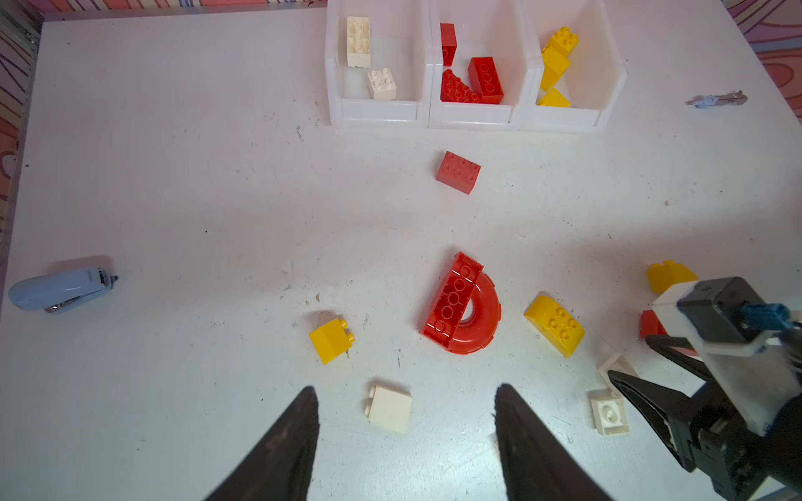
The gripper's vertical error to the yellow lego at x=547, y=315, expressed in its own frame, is 119 mm down.
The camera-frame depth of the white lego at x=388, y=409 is 274 mm.
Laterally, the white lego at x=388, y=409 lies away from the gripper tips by 13 mm to the left.
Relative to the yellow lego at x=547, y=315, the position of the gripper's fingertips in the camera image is lower.
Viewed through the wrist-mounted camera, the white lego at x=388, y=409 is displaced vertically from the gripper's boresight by 170 mm down.
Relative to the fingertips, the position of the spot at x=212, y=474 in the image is lower.
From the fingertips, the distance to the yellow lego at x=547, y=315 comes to 273 mm.
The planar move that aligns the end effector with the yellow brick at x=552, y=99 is 202 mm to the right and 82 mm up.
